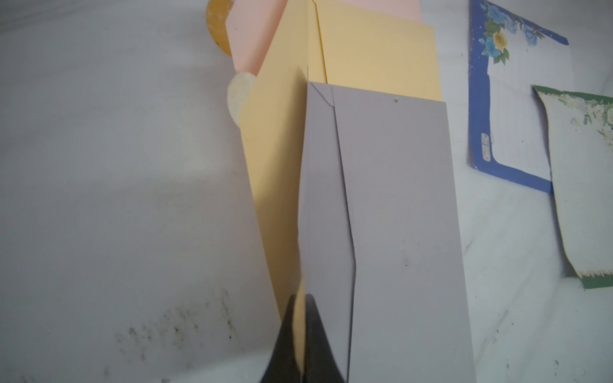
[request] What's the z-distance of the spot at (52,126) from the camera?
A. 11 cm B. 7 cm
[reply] A
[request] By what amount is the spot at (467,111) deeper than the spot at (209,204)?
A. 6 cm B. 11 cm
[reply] A
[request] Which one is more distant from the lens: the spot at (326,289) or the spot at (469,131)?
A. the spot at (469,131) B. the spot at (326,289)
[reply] A
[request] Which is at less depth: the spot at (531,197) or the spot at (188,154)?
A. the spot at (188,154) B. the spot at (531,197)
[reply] A
